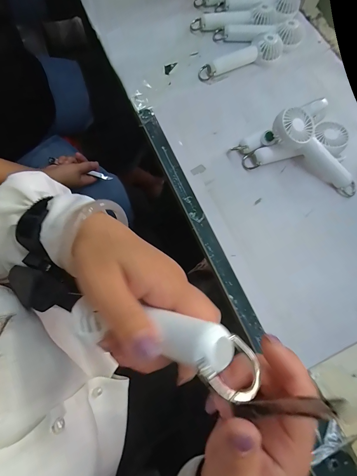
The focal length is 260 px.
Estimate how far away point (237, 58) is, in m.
0.446
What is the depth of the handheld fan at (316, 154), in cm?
38.9
